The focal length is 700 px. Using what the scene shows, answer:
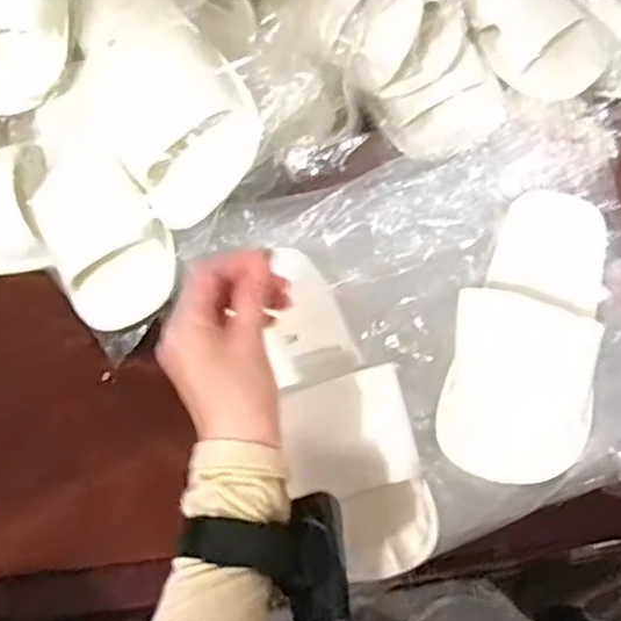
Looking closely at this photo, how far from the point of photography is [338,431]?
1.634ft

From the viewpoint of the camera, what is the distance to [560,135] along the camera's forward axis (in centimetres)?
65.8

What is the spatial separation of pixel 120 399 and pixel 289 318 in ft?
0.486

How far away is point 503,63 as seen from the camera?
676 mm

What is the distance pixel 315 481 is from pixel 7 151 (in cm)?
38.2

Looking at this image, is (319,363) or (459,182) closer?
(319,363)

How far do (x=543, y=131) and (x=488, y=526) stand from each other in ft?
1.200

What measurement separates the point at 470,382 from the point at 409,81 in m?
0.281

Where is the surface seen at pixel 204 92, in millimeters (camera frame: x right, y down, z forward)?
(-79, -163, 522)

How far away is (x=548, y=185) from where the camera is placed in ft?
2.154

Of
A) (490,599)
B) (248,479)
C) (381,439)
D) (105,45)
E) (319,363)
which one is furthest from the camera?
(490,599)

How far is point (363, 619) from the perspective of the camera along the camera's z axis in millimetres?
1187

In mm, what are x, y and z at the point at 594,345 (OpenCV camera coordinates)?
(223, 27, 553)

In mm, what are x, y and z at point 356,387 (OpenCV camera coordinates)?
(33, 55, 501)

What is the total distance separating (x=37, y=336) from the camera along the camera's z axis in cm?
57.8

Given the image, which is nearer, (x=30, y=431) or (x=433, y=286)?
(x=30, y=431)

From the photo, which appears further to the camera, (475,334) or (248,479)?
(475,334)

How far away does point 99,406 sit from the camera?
553 millimetres

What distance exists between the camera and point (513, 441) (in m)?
0.537

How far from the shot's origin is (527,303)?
0.567 m

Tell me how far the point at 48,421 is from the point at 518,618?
3.006 ft

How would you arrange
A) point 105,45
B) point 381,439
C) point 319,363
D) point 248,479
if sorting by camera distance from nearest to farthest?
point 248,479
point 381,439
point 319,363
point 105,45

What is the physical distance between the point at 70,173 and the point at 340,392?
0.892 ft
